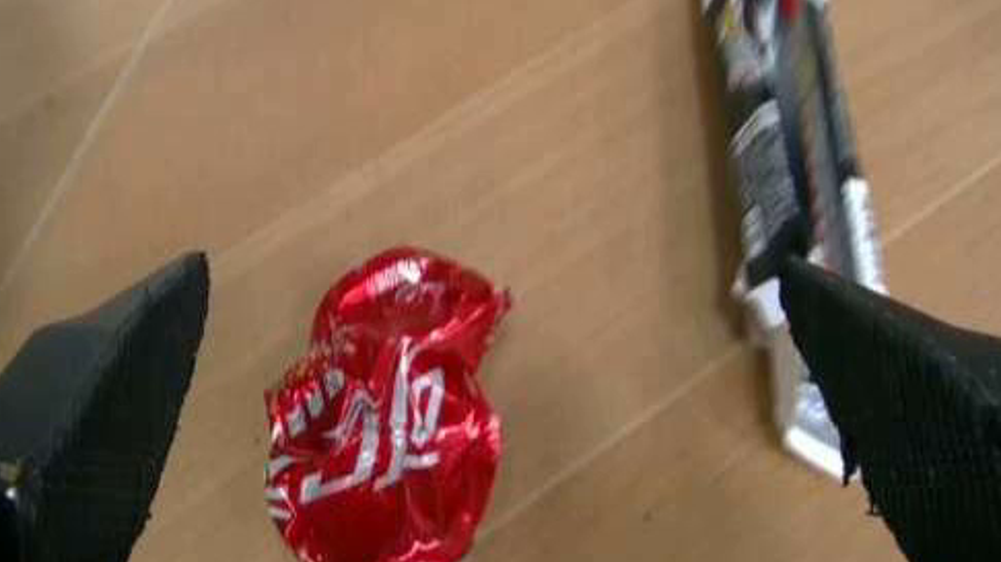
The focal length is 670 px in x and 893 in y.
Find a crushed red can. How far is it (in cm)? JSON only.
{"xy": [384, 418], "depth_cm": 21.4}
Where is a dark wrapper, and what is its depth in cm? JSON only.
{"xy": [783, 155], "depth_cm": 24.7}
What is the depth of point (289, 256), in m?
0.312
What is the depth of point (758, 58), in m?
0.273
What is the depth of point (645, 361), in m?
0.264
